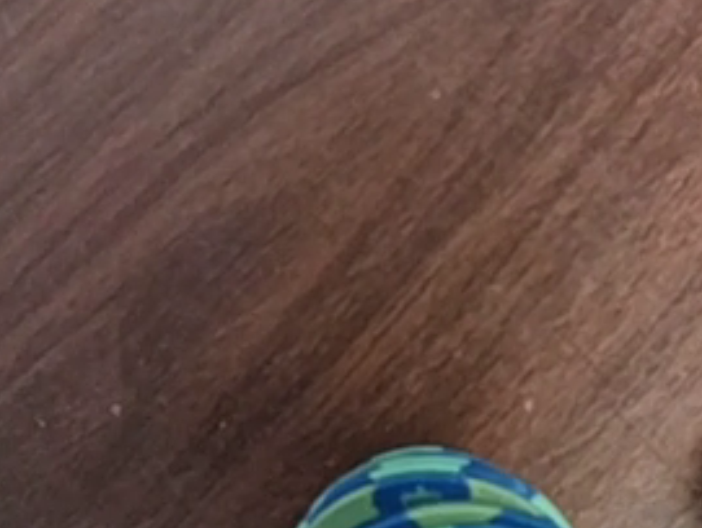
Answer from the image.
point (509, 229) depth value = 13.9 cm
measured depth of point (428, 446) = 13.7 cm
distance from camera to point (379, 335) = 13.9 cm
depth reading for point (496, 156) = 14.0 cm
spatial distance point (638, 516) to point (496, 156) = 6.3 cm
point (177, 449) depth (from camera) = 14.2 cm
